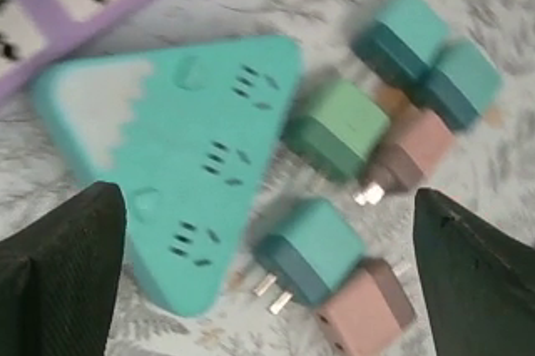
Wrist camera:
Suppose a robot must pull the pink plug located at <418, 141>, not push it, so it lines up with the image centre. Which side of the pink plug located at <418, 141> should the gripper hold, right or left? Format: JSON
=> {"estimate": "left"}
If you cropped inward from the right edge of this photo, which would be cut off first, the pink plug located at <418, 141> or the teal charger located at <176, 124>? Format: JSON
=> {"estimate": "the pink plug"}
